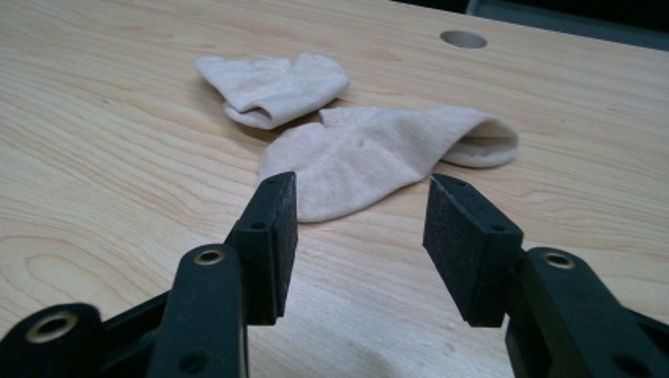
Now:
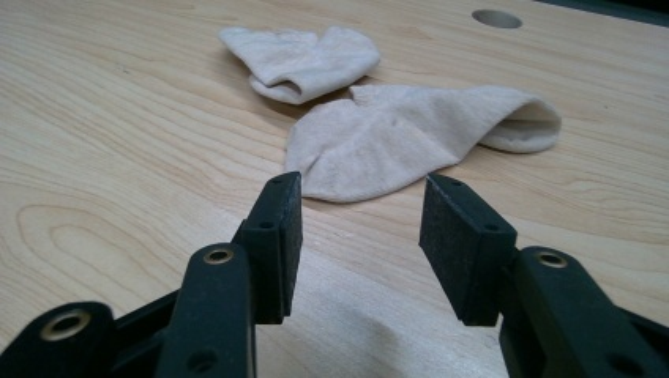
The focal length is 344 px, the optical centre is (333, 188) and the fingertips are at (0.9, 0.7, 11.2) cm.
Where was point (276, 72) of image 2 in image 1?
[248, 98]
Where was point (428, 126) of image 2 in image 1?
[393, 146]
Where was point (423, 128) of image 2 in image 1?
[389, 147]
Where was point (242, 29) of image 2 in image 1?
[217, 57]
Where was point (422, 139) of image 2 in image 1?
[387, 158]
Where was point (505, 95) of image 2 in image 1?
[463, 115]
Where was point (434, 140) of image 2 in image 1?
[399, 159]
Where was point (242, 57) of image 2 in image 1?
[216, 85]
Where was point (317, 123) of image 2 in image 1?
[287, 147]
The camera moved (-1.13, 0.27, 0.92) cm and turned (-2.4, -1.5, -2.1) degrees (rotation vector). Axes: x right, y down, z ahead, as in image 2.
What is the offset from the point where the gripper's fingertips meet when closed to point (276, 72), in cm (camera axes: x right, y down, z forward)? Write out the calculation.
In image 1: (248, 98)
Lens distortion: small
With the camera's turn undone = (248, 98) rotated by (2.4, 1.5, 2.1) degrees = (260, 80)
Disparity in x = 260 − 276 = -16 px
Pixels from centre = 260 − 333 = -73 px
Depth = (focal length × move right − pixels from centre × move ahead) ÷ disparity = (344 × (-1.13) − (-73) × 0.92) ÷ (-16) = (-388.72 − (-67.16)) ÷ (-16) = -321.56 ÷ (-16) = 20.1 cm
Right of the camera = (x − centre x) × depth ÷ focal length = (276 − 333) × 20.1 ÷ 344 = -3.3 cm
Down from the camera = (y − centre y) × depth ÷ focal length = (72 − 188) × 20.1 ÷ 344 = -6.8 cm
Offset = (right, down, depth) − fingertips = (-3.3, -6.8, 20.1) − (0.9, 0.7, 11.2) = (-4.2, -7.5, 8.9) cm
If I closed now, would that point be between the fingertips? no
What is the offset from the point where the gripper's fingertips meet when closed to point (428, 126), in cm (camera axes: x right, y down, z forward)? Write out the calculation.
In image 1: (393, 146)
Lens distortion: small
With the camera's turn undone = (393, 146) rotated by (2.4, 1.5, 2.1) degrees = (404, 133)
Disparity in x = 404 − 428 = -24 px
Pixels from centre = 404 − 333 = 71 px
Depth = (focal length × move right − pixels from centre × move ahead) ÷ disparity = (344 × (-1.13) − 71 × 0.92) ÷ (-24) = (-388.72 − 65.32) ÷ (-24) = -454.04 ÷ (-24) = 18.9 cm
Right of the camera = (x − centre x) × depth ÷ focal length = (428 − 333) × 18.9 ÷ 344 = 5.2 cm
Down from the camera = (y − centre y) × depth ÷ focal length = (126 − 188) × 18.9 ÷ 344 = -3.4 cm
Offset = (right, down, depth) − fingertips = (5.2, -3.4, 18.9) − (0.9, 0.7, 11.2) = (4.3, -4.1, 7.7) cm
If I closed now, would that point be between the fingertips? no
